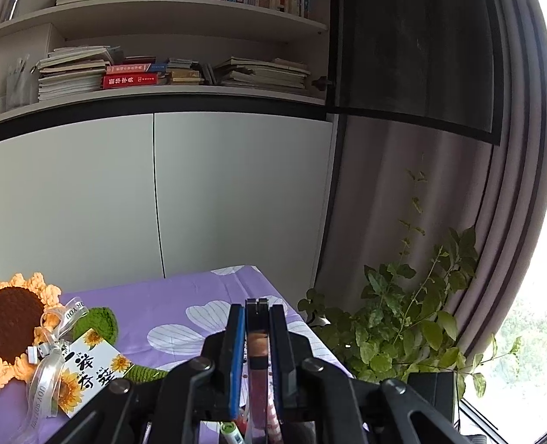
depth excess of the surface at (349, 193) over the surface at (67, 221) (inches): 14.0
the surface at (464, 190)–the surface at (363, 270) distance (inches): 16.6
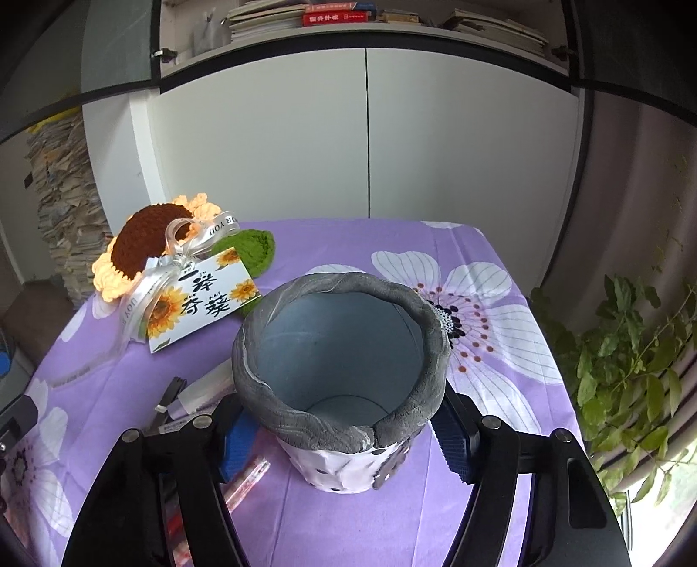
the surface at (143, 342)–the surface at (440, 305) distance (inches): 11.0
